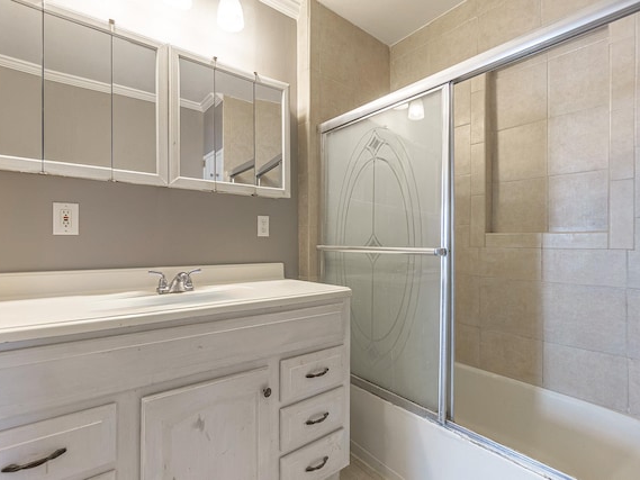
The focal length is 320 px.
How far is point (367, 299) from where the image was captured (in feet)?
5.64

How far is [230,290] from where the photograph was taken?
1.36 m

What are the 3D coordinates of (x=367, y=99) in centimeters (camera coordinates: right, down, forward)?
(32, -95, 218)

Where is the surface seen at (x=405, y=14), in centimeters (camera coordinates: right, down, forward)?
(53, -142, 203)

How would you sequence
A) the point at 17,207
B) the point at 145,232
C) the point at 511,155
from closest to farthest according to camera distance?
the point at 17,207 < the point at 145,232 < the point at 511,155

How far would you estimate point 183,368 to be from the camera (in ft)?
2.96

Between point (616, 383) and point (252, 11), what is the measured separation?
2.56 m

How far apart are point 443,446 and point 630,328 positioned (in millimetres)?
1019

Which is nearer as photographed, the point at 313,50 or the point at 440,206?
the point at 440,206

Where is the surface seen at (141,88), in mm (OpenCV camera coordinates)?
(-749, -635, 1303)

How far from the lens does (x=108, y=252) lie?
1.24 meters

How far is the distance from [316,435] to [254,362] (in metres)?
0.42

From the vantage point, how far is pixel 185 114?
1399 mm

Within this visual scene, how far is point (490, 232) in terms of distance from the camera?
1982 millimetres

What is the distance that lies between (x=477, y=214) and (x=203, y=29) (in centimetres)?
181

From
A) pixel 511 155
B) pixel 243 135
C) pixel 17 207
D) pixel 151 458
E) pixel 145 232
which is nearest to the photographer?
pixel 151 458

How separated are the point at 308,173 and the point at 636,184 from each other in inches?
59.6

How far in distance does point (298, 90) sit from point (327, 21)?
0.46 metres

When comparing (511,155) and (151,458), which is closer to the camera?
(151,458)

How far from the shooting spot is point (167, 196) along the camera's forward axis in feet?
4.55

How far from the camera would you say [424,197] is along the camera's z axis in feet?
4.59

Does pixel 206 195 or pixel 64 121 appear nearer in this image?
pixel 64 121

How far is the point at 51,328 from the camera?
2.33ft
